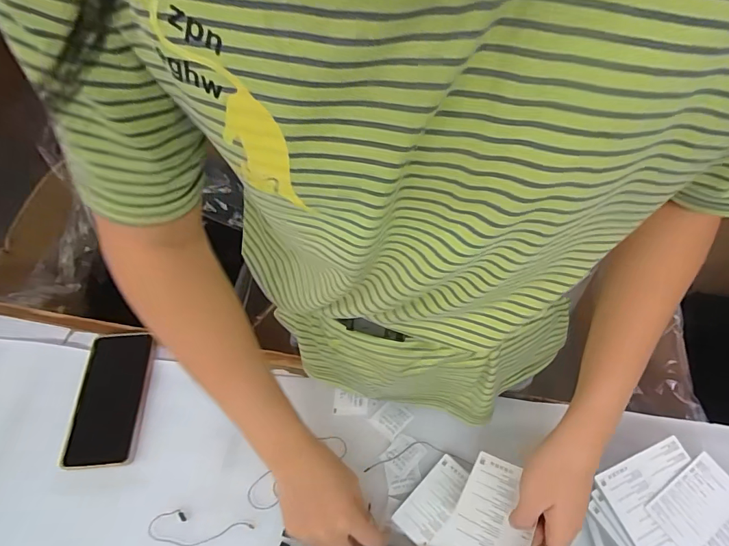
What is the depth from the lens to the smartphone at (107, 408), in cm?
51.9
